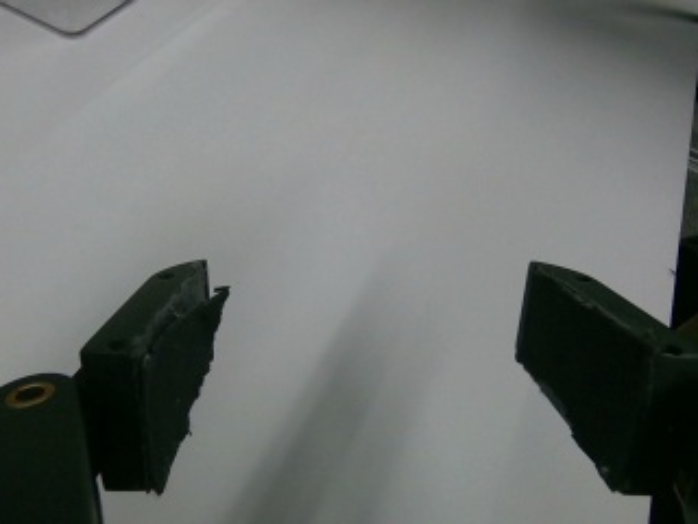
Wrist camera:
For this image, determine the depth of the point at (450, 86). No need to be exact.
26 cm or so.
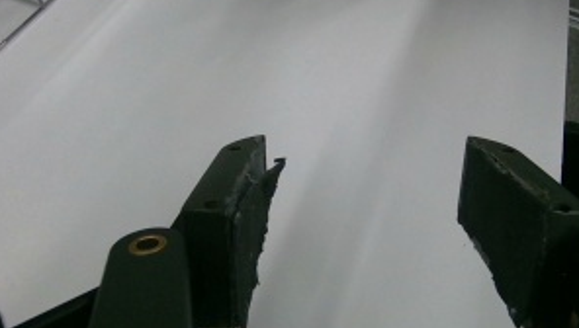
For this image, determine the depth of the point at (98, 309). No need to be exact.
6 cm or so.
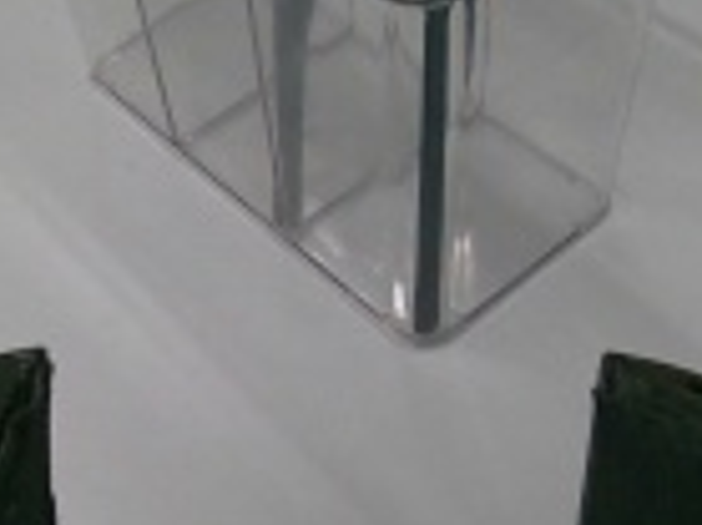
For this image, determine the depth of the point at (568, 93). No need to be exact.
20 cm or so.
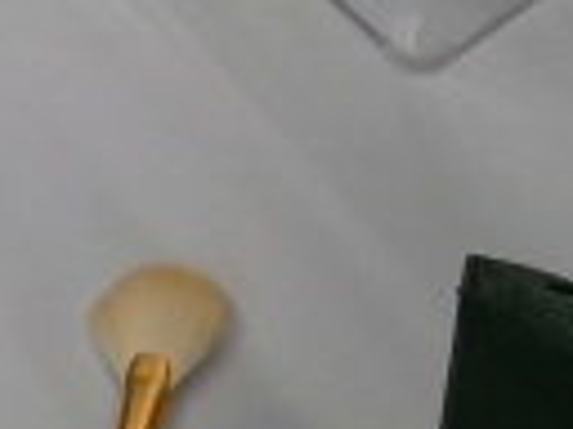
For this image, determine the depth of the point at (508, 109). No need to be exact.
23 cm or so.
